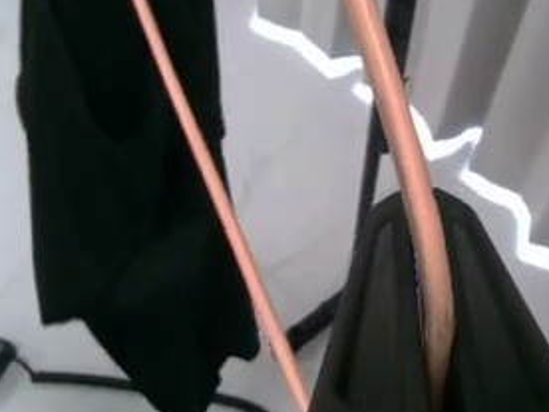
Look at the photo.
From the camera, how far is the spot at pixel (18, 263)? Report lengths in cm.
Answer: 137.4
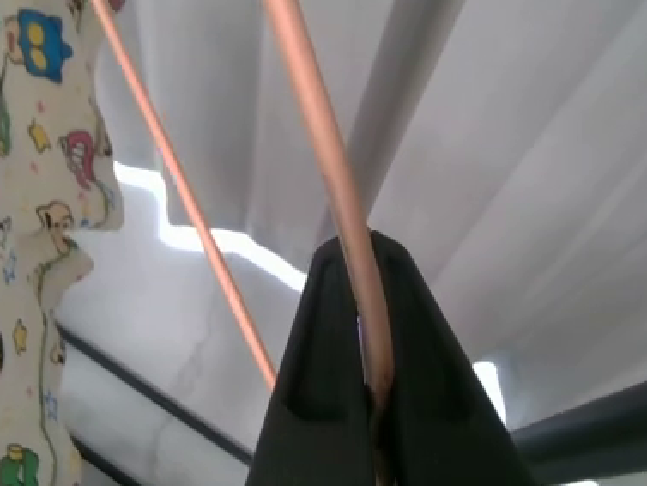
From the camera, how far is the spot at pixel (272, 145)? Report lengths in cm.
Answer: 86.7
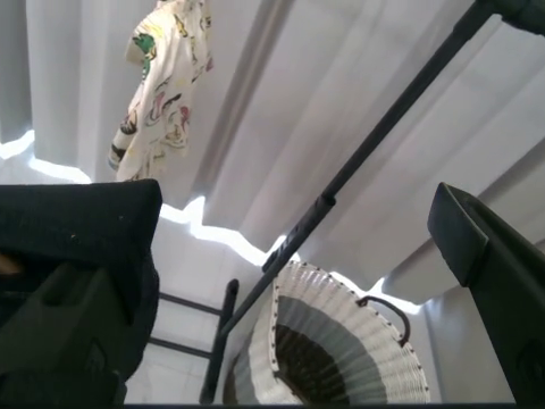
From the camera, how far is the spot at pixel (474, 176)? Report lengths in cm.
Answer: 103.2
